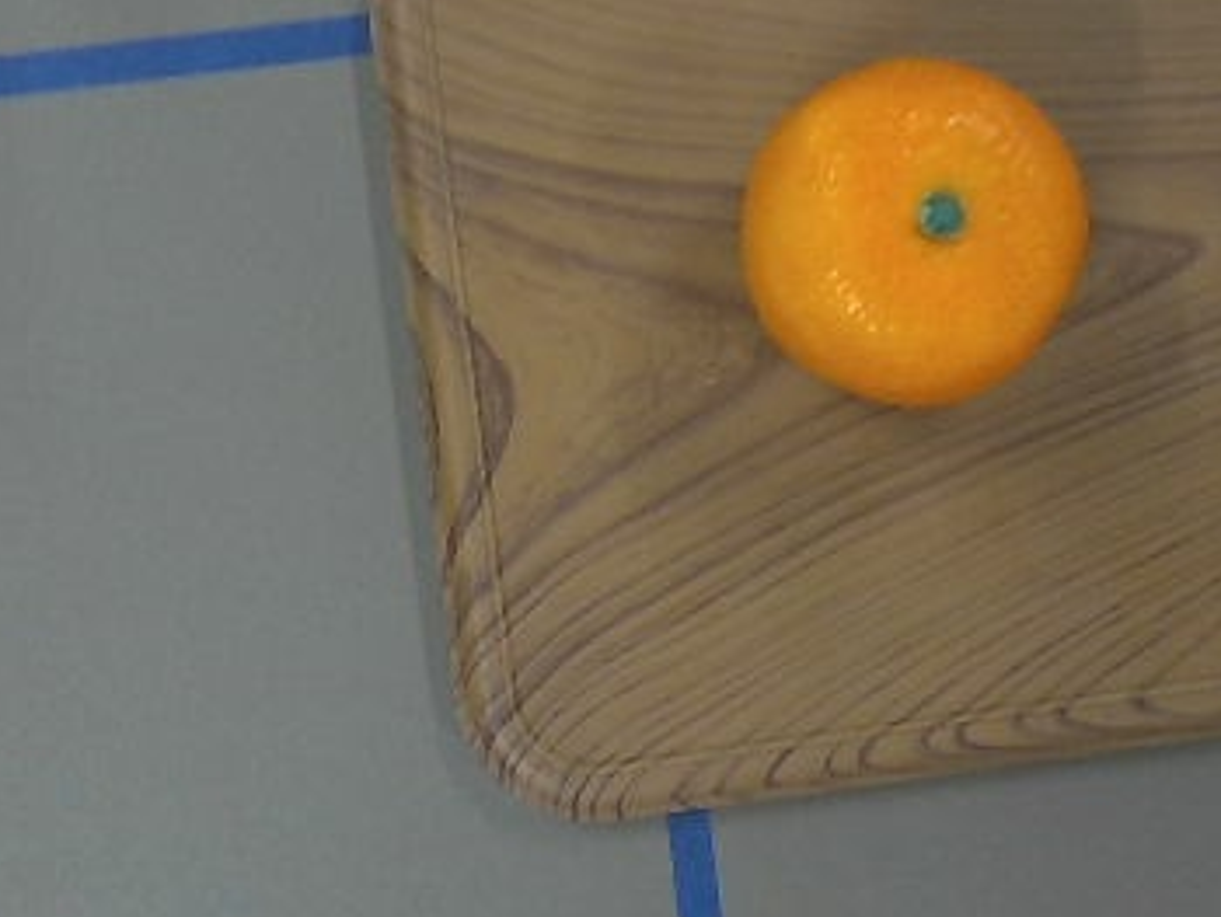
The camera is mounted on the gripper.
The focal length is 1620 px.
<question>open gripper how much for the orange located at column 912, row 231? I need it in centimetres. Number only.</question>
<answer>6.9</answer>
